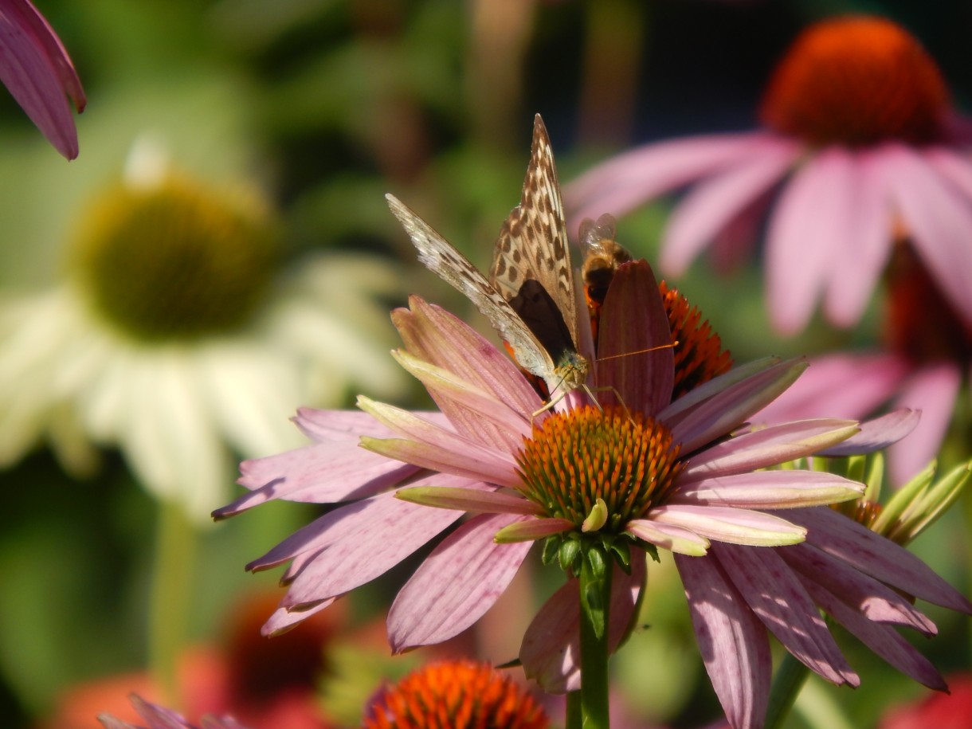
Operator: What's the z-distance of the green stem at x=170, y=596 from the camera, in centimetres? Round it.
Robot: 39 centimetres
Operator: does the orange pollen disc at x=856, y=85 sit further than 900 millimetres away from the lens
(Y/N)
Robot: N
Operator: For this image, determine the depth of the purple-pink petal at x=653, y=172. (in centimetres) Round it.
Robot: 39 centimetres
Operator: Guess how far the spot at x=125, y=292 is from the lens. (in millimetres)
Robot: 463 millimetres
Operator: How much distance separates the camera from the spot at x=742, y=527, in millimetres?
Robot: 212 millimetres
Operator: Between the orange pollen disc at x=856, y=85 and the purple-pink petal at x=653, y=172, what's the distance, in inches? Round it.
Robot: 2 inches
